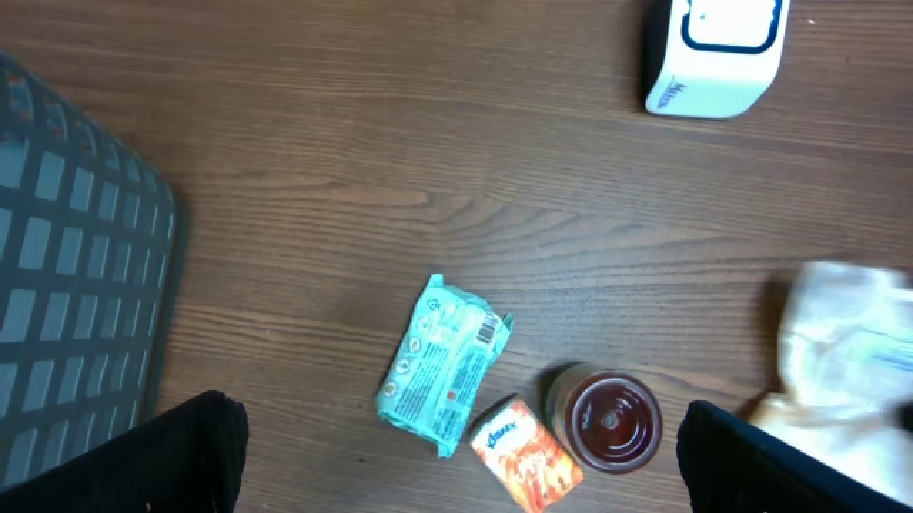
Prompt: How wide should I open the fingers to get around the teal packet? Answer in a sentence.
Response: The teal packet is roughly 6.9 cm across.

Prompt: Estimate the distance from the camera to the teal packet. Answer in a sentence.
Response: The distance between the lens and the teal packet is 36.6 cm.

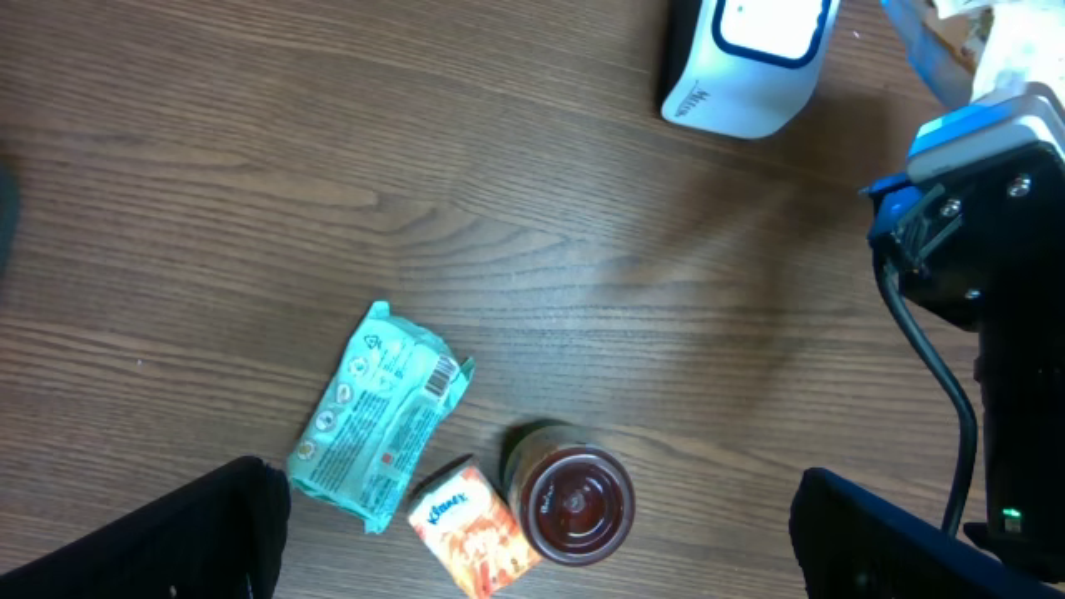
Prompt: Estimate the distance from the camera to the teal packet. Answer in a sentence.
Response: The distance between the lens and the teal packet is 33.5 cm.

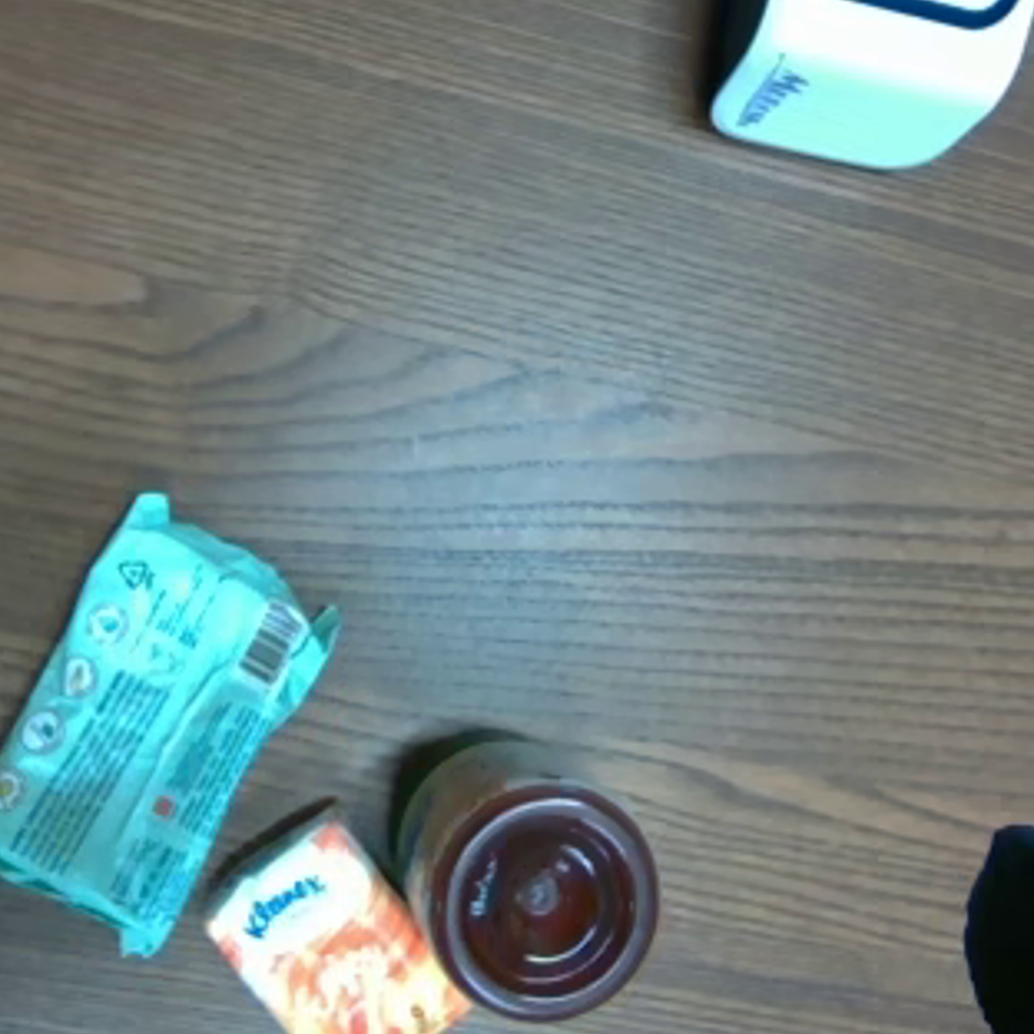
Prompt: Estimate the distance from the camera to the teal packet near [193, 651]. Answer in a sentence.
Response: The distance between the lens and the teal packet near [193, 651] is 33.5 cm.

